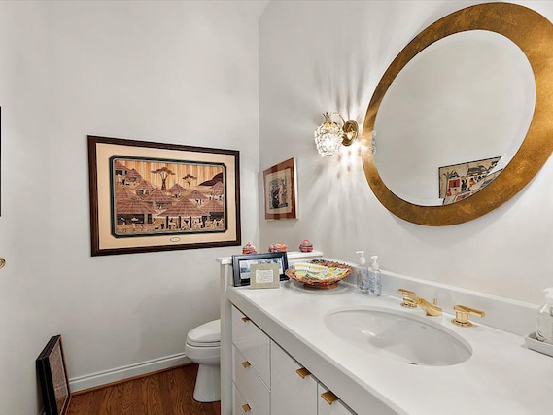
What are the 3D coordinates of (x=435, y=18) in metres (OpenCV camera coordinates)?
(0.62, -0.74, 1.15)

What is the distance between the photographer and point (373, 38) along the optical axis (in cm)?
145

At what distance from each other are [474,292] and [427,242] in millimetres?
243

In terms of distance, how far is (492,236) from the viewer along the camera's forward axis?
0.99 m

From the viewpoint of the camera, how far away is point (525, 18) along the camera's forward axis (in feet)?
2.96

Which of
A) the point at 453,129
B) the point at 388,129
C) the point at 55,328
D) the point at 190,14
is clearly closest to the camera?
the point at 453,129

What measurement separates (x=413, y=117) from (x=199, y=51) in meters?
2.00

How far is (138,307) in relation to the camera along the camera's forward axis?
223 centimetres

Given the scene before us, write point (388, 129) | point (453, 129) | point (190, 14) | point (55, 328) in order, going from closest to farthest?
point (453, 129) < point (388, 129) < point (55, 328) < point (190, 14)

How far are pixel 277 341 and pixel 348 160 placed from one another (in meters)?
1.02

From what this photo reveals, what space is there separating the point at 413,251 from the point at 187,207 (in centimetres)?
178

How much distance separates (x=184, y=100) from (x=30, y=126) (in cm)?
111

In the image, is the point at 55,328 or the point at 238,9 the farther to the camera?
the point at 238,9

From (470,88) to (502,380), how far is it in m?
0.90

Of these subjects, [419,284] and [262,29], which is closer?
[419,284]

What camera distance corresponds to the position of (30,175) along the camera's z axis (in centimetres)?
160

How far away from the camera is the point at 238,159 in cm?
263

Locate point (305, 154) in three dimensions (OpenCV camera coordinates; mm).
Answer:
(200, -370, 1999)

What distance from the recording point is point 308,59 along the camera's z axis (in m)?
1.99

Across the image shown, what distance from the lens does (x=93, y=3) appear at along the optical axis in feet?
6.88

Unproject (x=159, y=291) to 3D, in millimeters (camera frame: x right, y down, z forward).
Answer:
(-943, 675, 2306)

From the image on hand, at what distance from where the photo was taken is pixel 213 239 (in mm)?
2518
